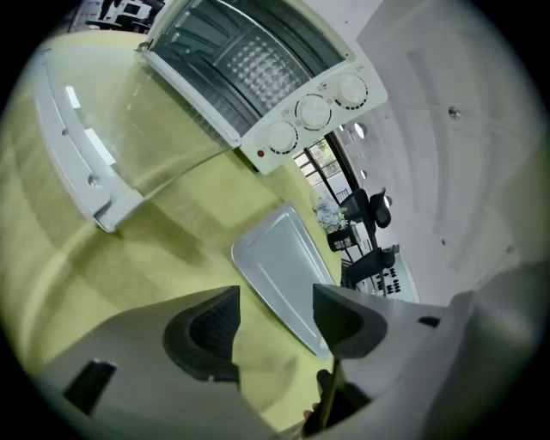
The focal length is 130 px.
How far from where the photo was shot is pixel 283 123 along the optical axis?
0.171 meters

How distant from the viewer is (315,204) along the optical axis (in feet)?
1.829

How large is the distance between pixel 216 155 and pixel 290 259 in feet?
0.768

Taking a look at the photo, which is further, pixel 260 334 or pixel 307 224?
pixel 307 224

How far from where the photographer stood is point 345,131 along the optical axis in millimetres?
4199

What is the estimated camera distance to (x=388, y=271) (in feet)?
14.005

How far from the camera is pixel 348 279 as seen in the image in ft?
3.212

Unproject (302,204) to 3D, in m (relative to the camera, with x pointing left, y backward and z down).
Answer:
(-0.090, -0.425, -0.056)

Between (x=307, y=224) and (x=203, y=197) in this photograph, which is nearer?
(x=203, y=197)

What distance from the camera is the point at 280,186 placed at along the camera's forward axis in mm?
339

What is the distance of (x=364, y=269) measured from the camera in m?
1.132

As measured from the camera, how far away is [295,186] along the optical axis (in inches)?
16.88

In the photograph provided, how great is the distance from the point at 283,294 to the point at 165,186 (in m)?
0.224

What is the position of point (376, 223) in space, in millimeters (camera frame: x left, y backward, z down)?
(-822, -904, 17)

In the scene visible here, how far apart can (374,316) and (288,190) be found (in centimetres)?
35.8

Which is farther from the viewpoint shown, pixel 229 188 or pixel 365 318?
pixel 229 188

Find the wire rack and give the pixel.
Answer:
(249, 64)

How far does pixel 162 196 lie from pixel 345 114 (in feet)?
0.848
